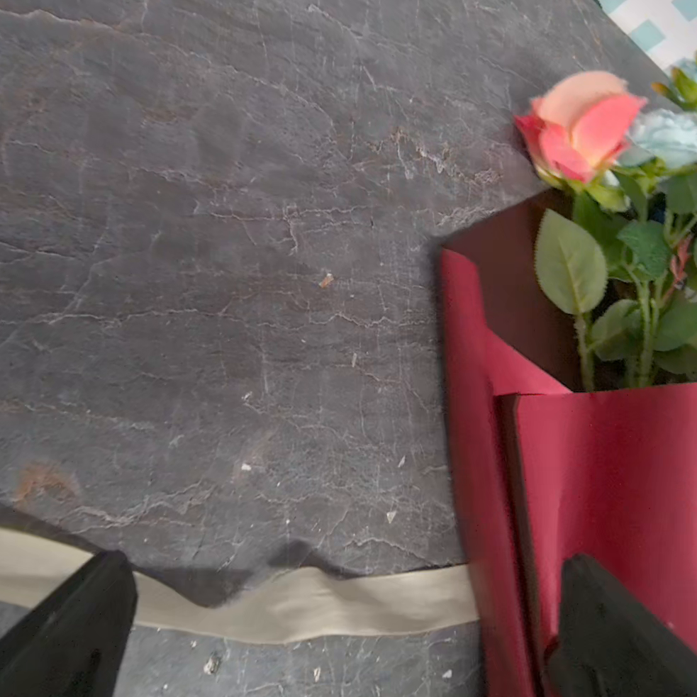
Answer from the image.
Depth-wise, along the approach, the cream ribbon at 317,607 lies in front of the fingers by 2.7 inches.
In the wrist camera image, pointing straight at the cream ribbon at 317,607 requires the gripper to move down.
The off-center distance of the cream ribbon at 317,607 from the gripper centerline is 0.4 inches to the left.
